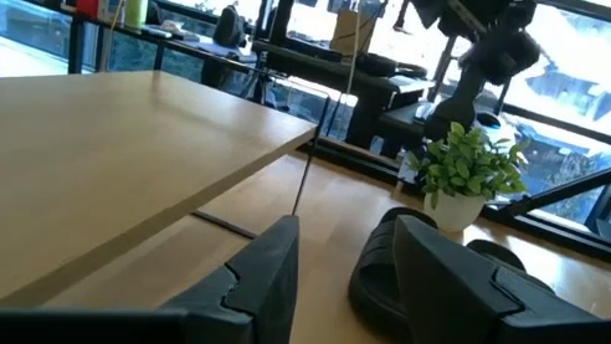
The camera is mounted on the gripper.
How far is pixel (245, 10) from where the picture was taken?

Approx. 3.053 metres

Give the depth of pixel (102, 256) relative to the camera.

Approx. 0.160 metres

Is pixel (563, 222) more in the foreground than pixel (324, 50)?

Yes

